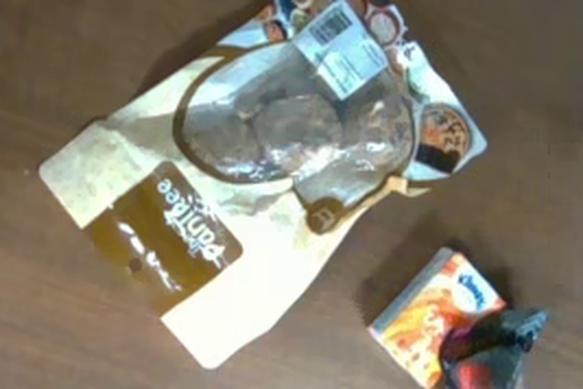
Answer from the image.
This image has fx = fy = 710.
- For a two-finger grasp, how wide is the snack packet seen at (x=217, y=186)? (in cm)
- approximately 13.8 centimetres
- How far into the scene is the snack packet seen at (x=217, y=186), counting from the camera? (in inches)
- approximately 16.1 inches
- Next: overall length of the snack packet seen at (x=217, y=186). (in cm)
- approximately 22.5 centimetres
